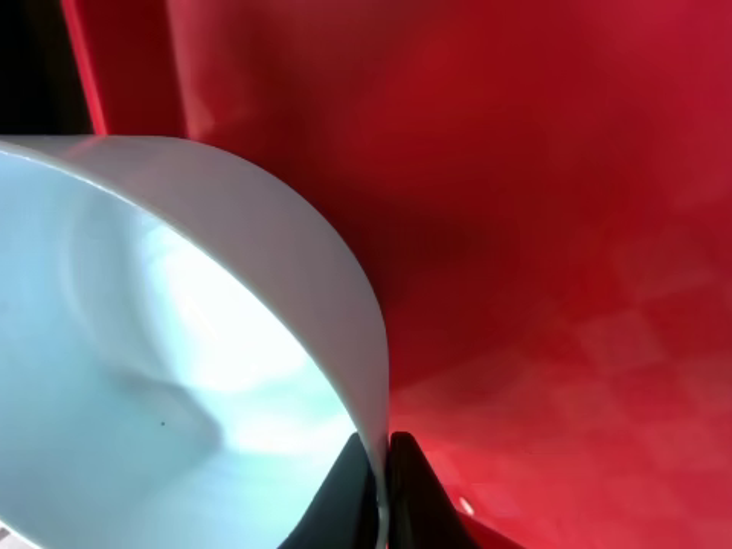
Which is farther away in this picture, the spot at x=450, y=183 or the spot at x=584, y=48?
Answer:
The spot at x=450, y=183.
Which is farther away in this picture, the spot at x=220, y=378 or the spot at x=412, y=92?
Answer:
The spot at x=220, y=378.
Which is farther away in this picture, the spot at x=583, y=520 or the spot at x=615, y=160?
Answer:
The spot at x=583, y=520.
